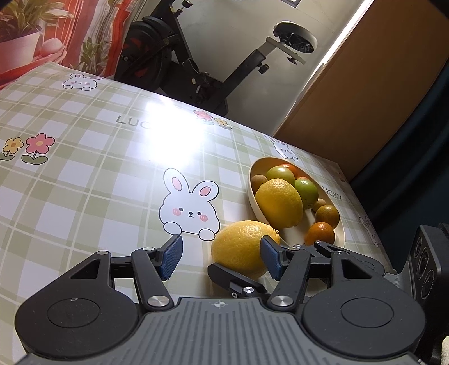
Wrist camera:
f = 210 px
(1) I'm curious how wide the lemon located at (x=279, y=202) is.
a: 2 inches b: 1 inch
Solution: a
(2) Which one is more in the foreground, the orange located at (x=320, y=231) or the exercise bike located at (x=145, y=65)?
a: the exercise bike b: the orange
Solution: b
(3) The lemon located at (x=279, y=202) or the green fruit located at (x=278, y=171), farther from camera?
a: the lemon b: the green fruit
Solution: b
